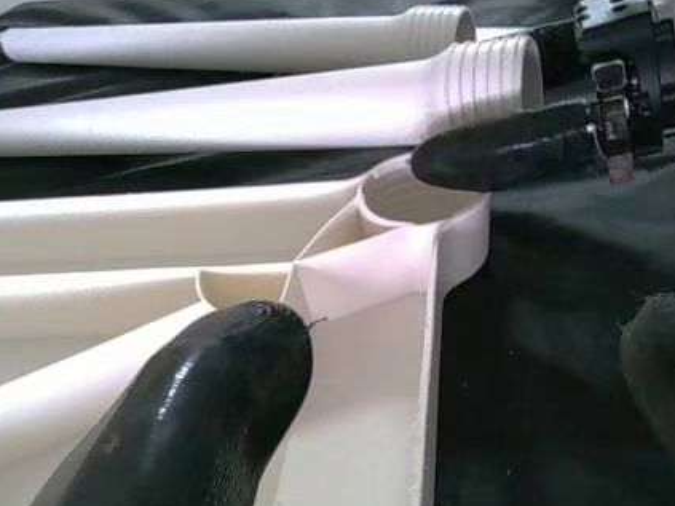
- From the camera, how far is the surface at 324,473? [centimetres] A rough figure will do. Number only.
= 22
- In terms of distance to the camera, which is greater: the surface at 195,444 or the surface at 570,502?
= surface at 570,502
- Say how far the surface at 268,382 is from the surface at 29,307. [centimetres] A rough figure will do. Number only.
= 24
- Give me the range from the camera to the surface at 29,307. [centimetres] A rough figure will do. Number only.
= 29
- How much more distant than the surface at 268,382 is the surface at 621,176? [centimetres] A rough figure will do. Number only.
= 18
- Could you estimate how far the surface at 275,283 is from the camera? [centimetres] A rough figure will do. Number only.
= 27
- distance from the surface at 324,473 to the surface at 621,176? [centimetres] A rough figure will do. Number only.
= 17
